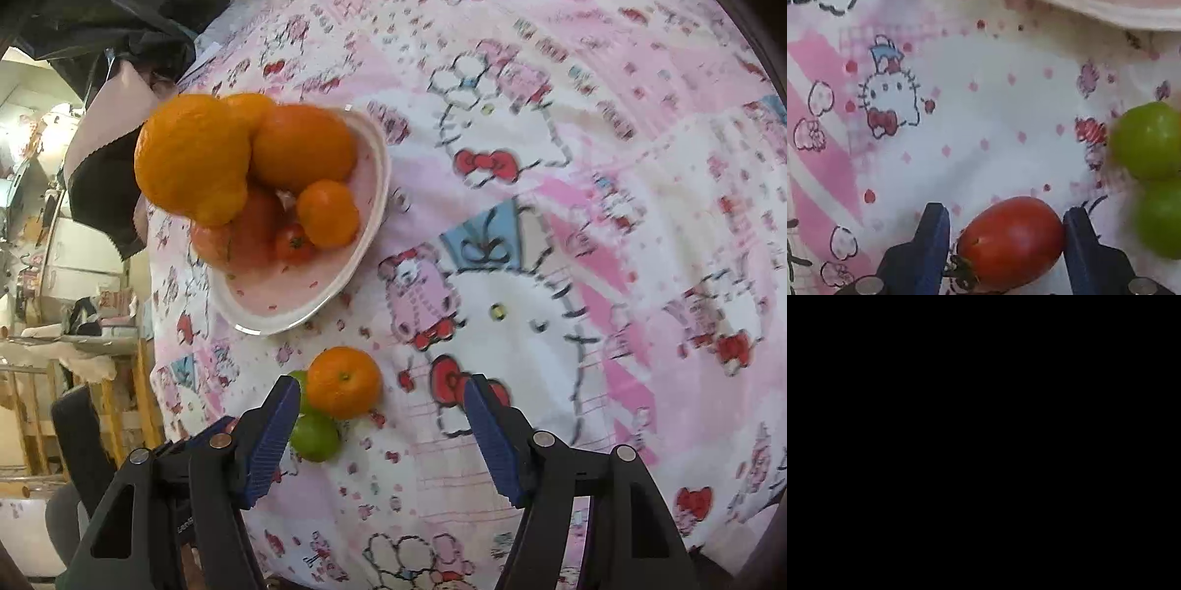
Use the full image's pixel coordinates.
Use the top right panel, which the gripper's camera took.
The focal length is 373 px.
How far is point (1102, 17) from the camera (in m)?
0.130
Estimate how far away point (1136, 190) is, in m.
0.150
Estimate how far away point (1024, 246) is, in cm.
11.1
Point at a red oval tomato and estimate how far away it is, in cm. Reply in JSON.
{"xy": [1011, 242], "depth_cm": 11.1}
